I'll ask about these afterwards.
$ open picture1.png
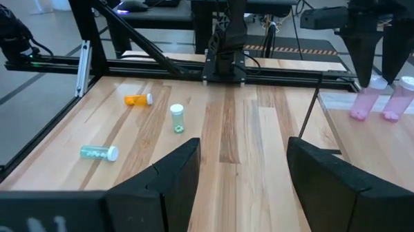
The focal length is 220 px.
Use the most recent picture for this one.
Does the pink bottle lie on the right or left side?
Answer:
right
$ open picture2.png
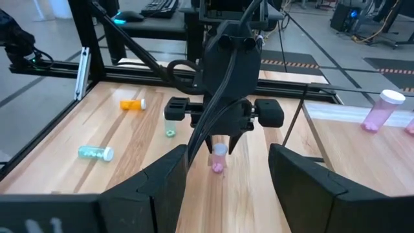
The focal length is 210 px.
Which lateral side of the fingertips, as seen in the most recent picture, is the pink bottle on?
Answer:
right
